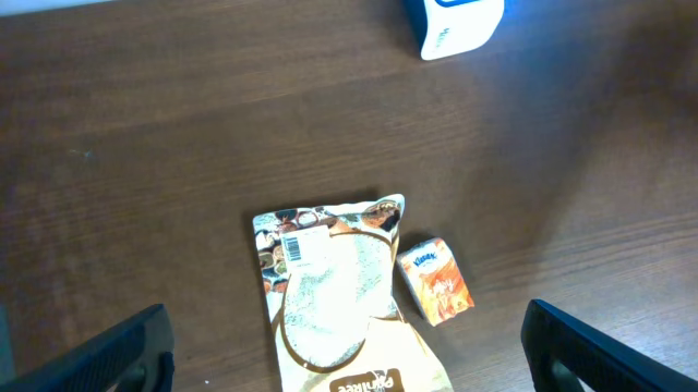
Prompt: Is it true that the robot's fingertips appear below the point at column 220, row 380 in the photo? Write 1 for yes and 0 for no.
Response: 0

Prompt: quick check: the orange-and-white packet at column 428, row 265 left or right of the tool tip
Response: right

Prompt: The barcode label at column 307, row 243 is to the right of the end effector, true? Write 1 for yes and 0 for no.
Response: 0

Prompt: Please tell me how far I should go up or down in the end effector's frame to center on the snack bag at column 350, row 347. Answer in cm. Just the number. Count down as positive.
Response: 20.9

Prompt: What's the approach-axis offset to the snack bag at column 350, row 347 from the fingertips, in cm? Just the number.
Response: 17.1

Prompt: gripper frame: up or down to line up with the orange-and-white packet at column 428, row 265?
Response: down

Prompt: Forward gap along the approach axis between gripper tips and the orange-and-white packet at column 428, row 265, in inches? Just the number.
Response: 8.5

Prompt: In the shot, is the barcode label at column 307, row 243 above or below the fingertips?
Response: above

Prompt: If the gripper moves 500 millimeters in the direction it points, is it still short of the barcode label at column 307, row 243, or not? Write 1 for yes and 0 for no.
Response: 0

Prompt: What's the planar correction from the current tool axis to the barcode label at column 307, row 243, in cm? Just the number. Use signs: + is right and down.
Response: -4.4, 12.7

